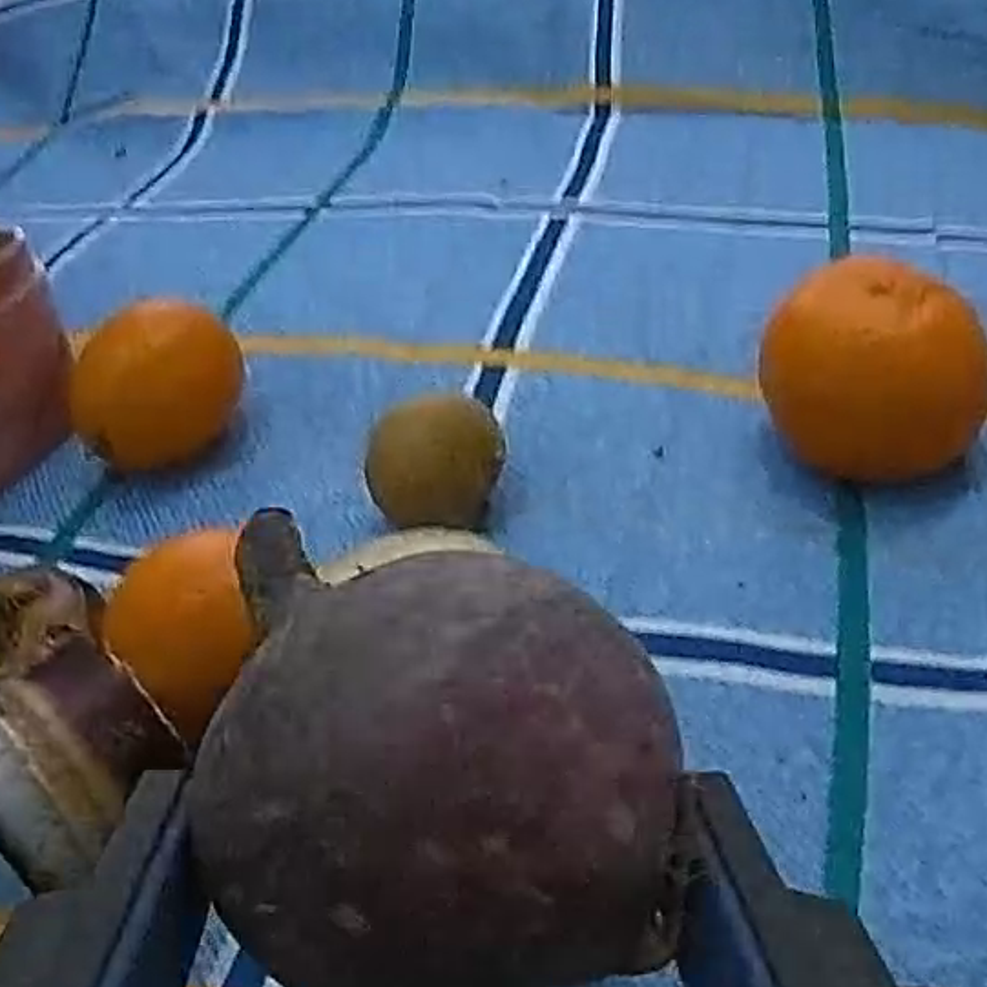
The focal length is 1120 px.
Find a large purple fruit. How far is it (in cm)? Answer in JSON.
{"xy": [438, 763], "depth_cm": 9.3}
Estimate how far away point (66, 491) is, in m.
0.241
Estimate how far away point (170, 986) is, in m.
0.097
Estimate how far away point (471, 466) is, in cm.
20.5
